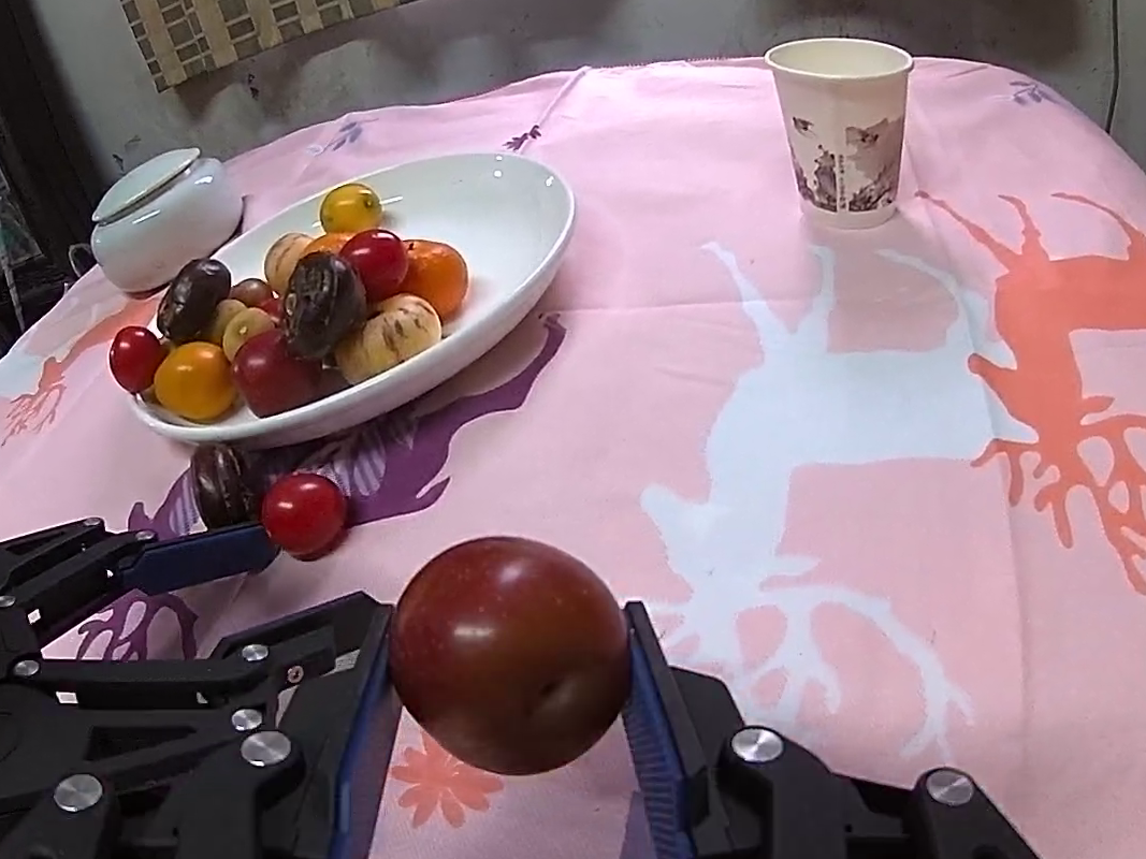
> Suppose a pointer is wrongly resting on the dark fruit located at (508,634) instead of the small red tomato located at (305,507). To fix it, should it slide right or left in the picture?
Left
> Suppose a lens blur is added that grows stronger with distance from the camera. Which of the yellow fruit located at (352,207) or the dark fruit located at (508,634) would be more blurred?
The yellow fruit
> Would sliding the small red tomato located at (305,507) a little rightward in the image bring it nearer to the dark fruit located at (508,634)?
Yes
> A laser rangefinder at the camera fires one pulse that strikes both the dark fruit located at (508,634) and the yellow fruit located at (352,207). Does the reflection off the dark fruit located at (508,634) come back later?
No
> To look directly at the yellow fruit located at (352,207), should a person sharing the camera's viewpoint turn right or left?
Left
